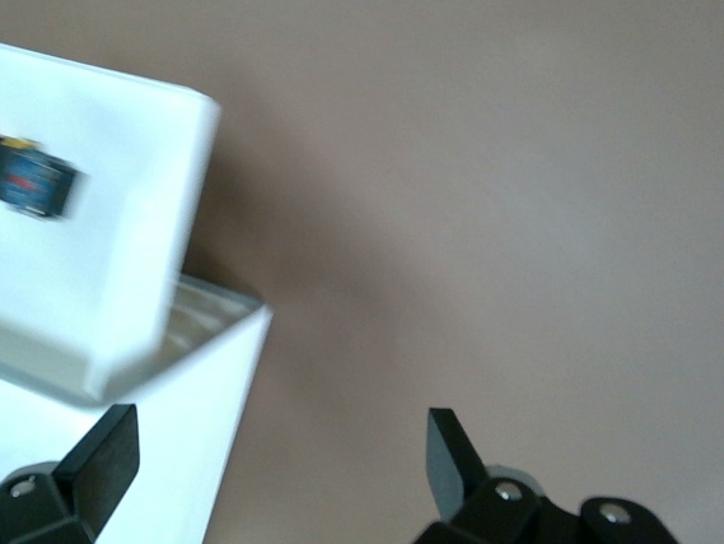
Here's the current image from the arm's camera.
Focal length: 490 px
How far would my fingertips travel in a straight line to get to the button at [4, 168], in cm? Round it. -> 25 centimetres, roughly.
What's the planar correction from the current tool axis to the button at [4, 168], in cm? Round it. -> Shift 18 centimetres left and 9 centimetres up.
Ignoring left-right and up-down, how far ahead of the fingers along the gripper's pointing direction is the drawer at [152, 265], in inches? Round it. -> Roughly 6 inches ahead of the tips.
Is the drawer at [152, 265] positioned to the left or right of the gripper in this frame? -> Left.
